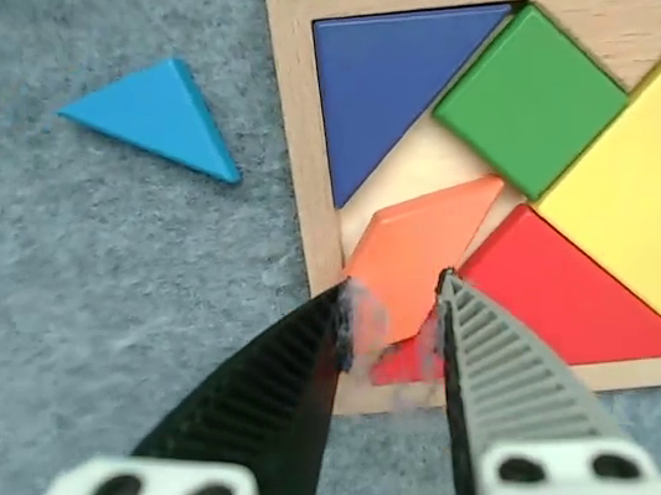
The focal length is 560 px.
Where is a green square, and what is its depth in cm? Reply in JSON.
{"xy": [533, 101], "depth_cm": 14.0}
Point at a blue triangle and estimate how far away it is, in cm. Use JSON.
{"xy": [153, 109], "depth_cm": 14.1}
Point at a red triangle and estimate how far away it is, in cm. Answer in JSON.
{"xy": [525, 266], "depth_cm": 15.3}
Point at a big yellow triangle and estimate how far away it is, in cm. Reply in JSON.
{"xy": [635, 202], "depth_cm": 14.9}
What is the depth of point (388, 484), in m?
0.184
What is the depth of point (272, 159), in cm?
15.4
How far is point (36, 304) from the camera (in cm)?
16.5
